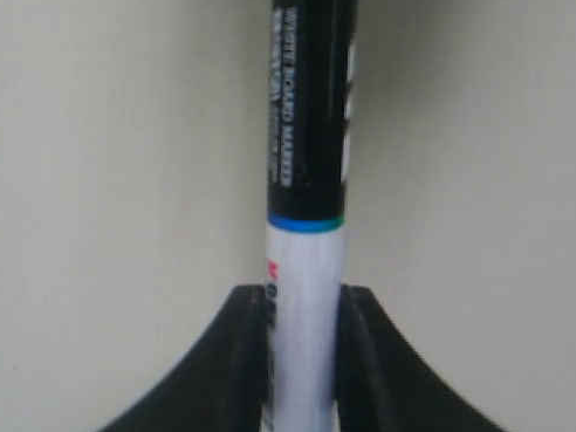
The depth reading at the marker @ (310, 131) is 9 centimeters.
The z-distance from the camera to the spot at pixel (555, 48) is 13 centimeters.
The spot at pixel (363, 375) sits 9 centimeters from the camera.
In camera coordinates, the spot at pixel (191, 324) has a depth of 16 centimeters.
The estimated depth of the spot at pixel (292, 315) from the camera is 10 centimeters.
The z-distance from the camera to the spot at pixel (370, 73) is 13 centimeters.
